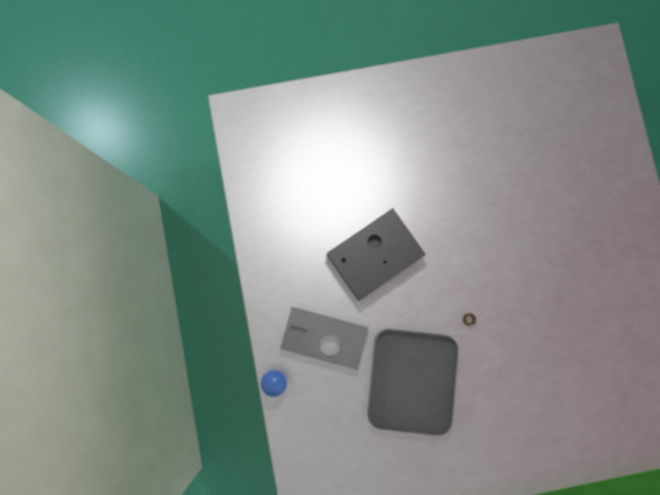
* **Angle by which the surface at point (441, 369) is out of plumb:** 90 deg
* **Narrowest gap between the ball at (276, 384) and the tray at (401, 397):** 13.4 cm
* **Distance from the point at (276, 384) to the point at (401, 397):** 20.6 cm
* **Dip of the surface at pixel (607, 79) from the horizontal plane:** 0 deg
